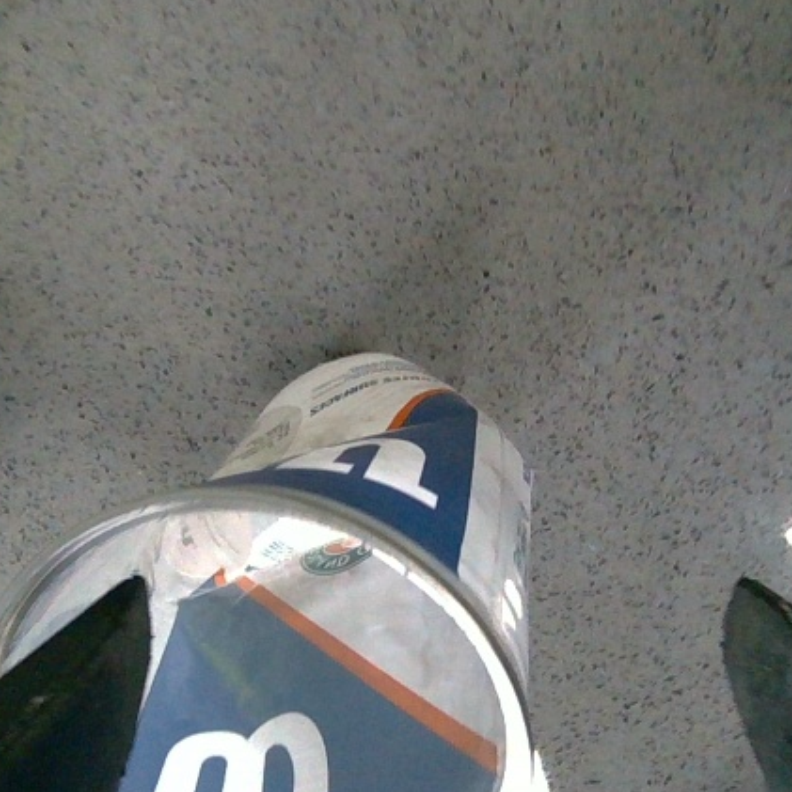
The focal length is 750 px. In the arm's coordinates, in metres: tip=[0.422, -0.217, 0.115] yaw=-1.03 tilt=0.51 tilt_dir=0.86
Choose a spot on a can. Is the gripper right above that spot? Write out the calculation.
Can: pixel (339, 514)
Going straight down, the gripper lands at: (427, 608)
Offset right in the image: about -0.011 m
Offset up in the image: about 0.014 m
Image right, in the arm's axes = (cos(yaw), sin(yaw)) = (cos(-1.03), sin(-1.03)) = (0.515, -0.857)
Image up, in the arm's axes = (-sin(yaw), cos(yaw)) = (0.857, 0.515)
Move = offset right * image right + offset up * image up = -0.011 * (0.515, -0.857) + 0.014 * (0.857, 0.515) = (0.006, 0.017) m
New position = tip + move = (0.422, -0.217) + (0.006, 0.017) = (0.428, -0.200) m
Length of the move = sqrt(0.006^2 + 0.017^2) = 0.018 m
Lined up (within 0.02 m)? 0.018 < 0.02, so yes
